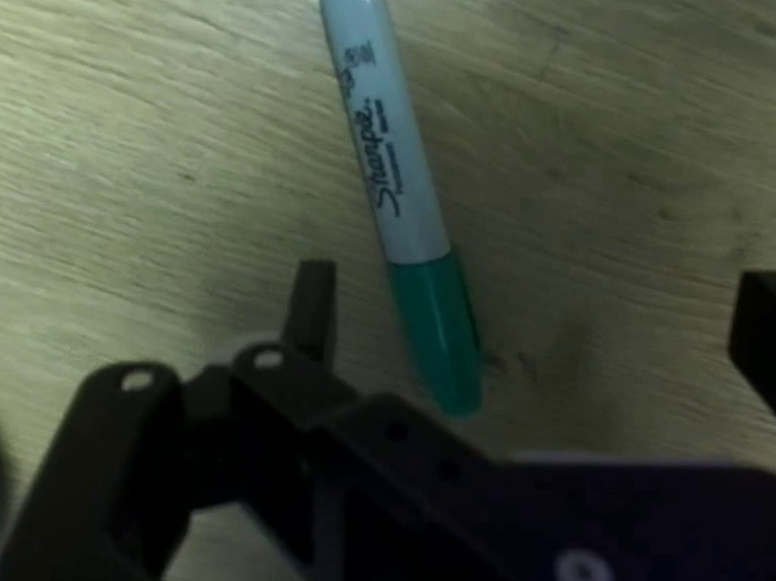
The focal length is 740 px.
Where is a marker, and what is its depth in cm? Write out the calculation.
Position in the image: (390, 142)
Edges: (365, 188), (430, 171)
Size in the image = sqrt((430 - 365)^2 + (188 - 171)^2) = 67 px
Physical size ≈ 1.9 cm
Depth = focal length * physical size / size in the image = 740 * 1.9 / 67 = 21.0 cm
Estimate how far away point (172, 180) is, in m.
0.220
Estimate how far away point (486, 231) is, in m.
0.224
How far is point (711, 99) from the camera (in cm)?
21.4
